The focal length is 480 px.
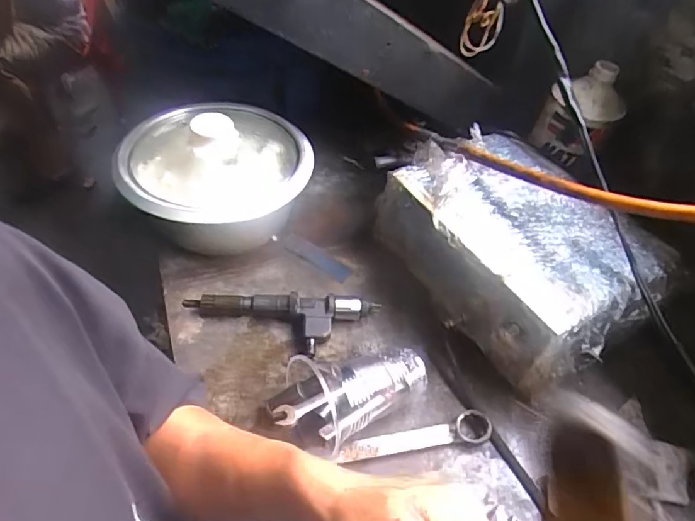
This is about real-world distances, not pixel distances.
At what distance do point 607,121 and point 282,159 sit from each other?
1.246 feet

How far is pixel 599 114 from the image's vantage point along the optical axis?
534 millimetres

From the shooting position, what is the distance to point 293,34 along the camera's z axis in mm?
483

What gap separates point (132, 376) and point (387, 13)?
456mm

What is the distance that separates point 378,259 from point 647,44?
37.9cm

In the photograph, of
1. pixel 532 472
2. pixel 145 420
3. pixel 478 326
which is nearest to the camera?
pixel 145 420

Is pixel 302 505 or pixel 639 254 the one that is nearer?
pixel 302 505

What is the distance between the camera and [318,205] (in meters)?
0.684

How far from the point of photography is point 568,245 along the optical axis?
0.487 metres

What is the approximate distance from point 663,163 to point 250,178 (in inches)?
18.68

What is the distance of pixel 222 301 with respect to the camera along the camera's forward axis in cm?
52.7

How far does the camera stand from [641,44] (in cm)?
52.8

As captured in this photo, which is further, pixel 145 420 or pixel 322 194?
pixel 322 194

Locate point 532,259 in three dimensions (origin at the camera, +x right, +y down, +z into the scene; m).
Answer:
(0.181, -0.001, 0.470)

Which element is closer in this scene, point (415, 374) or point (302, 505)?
point (302, 505)

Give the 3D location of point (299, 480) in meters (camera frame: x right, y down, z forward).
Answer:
(-0.027, 0.126, 0.275)

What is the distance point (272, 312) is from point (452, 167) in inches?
10.03

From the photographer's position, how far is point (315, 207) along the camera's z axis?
0.682 m

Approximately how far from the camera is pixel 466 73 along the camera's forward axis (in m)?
0.615

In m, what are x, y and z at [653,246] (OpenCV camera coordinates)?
(0.314, -0.014, 0.494)

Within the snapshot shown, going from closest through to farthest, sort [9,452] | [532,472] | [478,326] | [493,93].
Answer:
1. [9,452]
2. [532,472]
3. [478,326]
4. [493,93]

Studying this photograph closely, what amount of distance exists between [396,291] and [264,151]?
247 millimetres

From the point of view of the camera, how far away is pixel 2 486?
0.169 m
